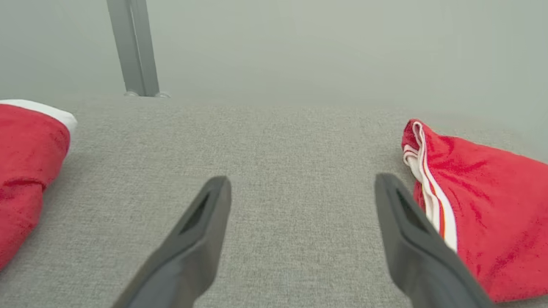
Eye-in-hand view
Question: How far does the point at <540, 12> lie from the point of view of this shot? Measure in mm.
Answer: 633 mm

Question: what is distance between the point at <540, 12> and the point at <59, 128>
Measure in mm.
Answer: 775 mm

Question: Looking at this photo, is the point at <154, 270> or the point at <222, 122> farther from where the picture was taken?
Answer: the point at <222, 122>

